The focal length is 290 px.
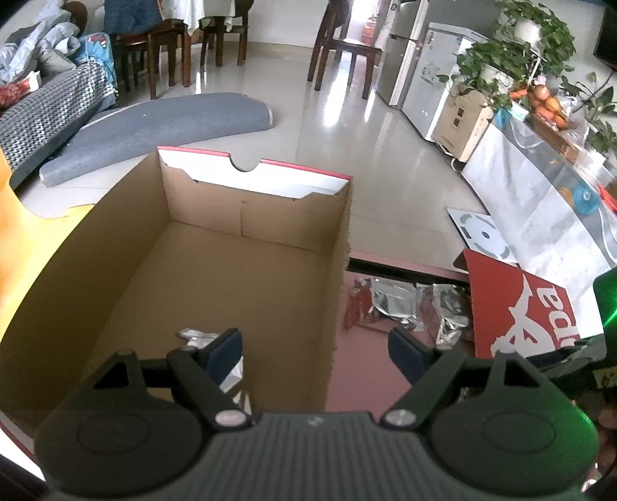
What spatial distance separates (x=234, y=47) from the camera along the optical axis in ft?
8.39

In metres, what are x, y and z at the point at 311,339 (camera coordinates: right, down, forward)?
(-0.005, 0.076, 0.289)

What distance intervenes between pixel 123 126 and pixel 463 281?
1.32 metres

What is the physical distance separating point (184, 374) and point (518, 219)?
116.0 centimetres

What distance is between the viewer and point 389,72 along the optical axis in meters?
1.83

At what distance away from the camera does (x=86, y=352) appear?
8.56 inches

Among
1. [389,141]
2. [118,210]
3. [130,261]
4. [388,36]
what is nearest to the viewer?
[118,210]

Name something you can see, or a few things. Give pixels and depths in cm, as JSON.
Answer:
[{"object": "white-draped bench", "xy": [540, 200], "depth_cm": 77.3}, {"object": "open red cardboard shoebox", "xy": [246, 270], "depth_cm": 33.6}]

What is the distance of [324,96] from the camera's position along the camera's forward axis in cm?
170.4

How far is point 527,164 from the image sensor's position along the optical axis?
827 millimetres

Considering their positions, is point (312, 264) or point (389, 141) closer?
point (312, 264)

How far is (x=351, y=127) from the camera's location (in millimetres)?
1381

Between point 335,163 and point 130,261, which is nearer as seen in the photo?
point 130,261

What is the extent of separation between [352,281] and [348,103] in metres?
1.72

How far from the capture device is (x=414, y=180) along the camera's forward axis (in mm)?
1118

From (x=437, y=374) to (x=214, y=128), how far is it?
1193mm

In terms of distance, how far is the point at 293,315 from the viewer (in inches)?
12.04

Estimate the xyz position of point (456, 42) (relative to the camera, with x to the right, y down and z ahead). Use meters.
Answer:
(0.728, -1.161, 1.020)
